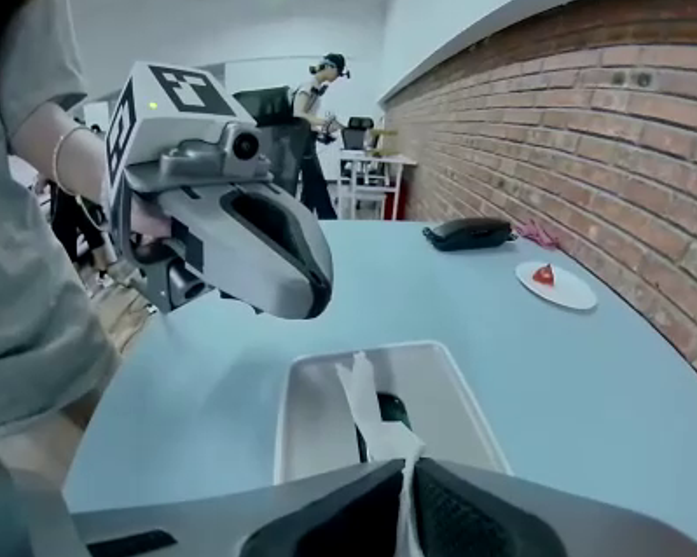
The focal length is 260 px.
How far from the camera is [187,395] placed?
9.20 inches

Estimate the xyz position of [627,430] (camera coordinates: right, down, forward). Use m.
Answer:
(0.281, 0.146, 0.143)

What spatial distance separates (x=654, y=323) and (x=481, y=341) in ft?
1.256

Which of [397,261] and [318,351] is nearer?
[318,351]

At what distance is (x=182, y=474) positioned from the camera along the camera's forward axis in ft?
0.547

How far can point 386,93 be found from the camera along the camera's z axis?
9.871 ft

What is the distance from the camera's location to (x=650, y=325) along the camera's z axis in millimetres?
276

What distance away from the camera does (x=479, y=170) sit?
1.023 metres

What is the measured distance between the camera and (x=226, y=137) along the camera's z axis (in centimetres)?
16.6

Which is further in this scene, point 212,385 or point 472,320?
point 472,320

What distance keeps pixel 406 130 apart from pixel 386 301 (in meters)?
2.634

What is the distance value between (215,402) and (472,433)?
0.235 metres

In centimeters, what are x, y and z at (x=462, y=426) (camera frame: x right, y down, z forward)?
(9.2, 12.4, 18.4)

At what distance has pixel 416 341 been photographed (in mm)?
281

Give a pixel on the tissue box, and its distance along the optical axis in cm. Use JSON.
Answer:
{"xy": [460, 402], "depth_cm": 20.5}

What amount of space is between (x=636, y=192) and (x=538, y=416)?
1.676 ft

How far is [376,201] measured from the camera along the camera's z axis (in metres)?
2.428

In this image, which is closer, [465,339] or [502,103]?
[465,339]
